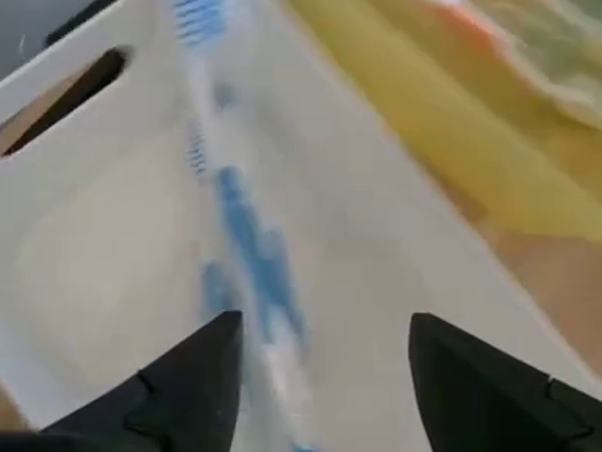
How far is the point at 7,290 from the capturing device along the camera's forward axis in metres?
0.194

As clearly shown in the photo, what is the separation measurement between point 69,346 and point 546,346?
202mm

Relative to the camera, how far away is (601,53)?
233 millimetres

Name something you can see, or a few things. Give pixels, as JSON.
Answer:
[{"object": "blue toothbrush", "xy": [235, 249]}]

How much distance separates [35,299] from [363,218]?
14.1 centimetres

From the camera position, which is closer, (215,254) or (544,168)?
(544,168)

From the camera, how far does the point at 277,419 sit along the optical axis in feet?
0.635

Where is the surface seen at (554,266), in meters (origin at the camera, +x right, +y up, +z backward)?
(0.113, -0.018, -0.231)

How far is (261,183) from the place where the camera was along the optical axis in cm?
21.7

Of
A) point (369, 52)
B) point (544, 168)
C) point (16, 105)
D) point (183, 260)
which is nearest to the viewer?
point (16, 105)

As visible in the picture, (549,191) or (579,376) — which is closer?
(549,191)

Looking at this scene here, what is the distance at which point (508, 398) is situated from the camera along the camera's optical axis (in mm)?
69

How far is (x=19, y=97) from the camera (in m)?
0.144

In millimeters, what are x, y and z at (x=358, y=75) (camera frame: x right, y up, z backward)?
(24, 62, -213)

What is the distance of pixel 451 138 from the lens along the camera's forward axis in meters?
0.201

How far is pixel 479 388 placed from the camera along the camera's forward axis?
0.076 metres

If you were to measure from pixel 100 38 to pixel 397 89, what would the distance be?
0.355ft

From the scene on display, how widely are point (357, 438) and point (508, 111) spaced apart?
0.162 meters
